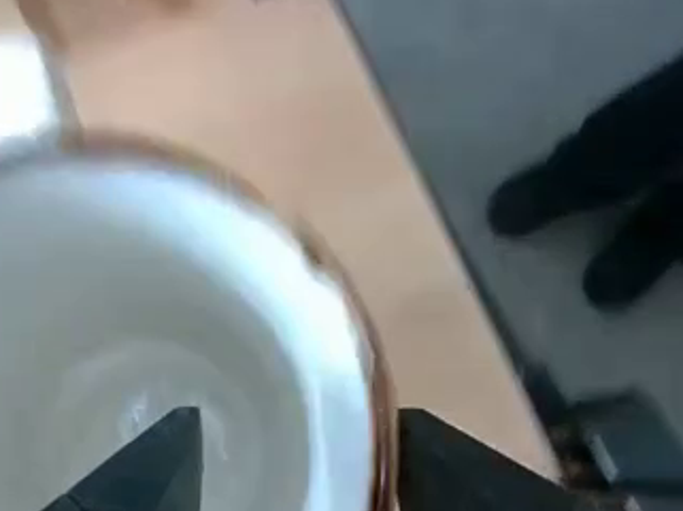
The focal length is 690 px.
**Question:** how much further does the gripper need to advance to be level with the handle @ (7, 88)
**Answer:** That'd be 2.7 cm.

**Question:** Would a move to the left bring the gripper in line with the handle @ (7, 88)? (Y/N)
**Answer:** Y

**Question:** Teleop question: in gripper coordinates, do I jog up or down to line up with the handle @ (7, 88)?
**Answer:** Move up.

